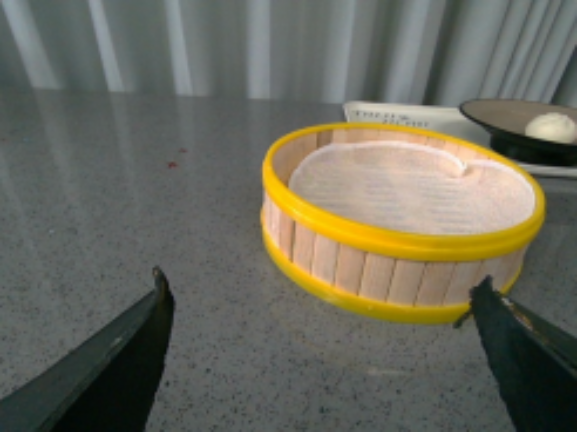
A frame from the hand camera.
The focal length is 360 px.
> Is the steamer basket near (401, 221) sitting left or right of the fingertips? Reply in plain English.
To bring the tool in line with the steamer basket near (401, 221), nudge it right.
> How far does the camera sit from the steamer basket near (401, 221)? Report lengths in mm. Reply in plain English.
The camera sees the steamer basket near (401, 221) at a depth of 290 millimetres.
